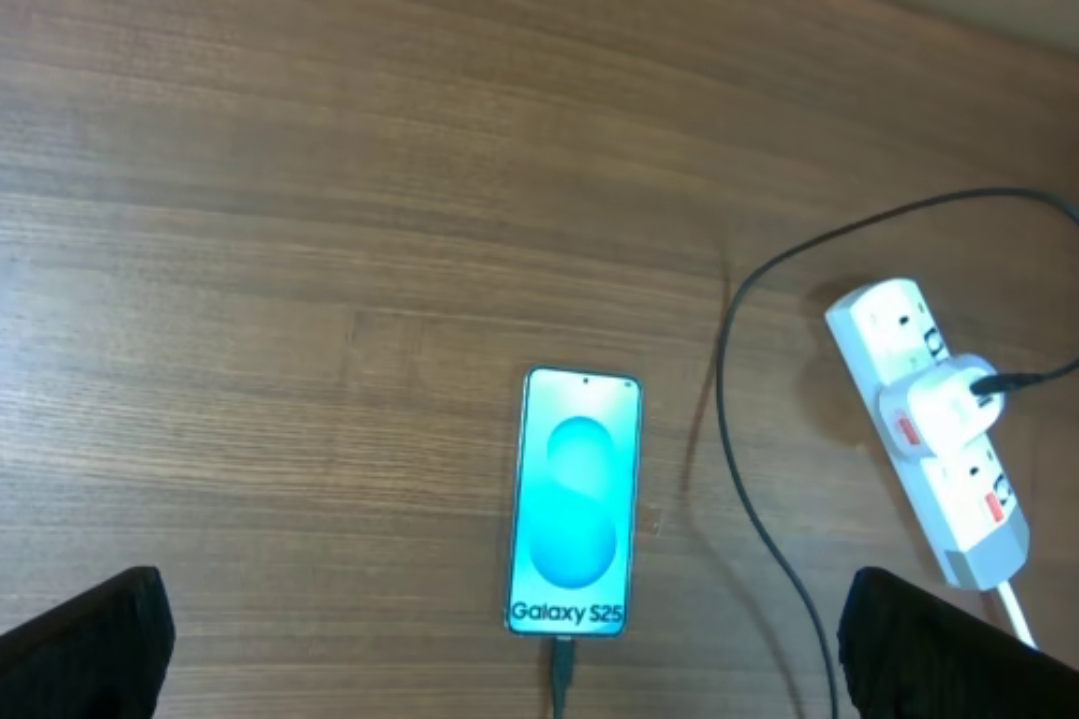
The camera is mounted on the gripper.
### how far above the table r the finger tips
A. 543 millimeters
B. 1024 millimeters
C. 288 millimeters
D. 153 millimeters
C. 288 millimeters

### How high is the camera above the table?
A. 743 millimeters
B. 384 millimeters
B. 384 millimeters

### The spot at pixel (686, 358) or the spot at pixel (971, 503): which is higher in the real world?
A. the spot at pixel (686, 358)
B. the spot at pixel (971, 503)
B. the spot at pixel (971, 503)

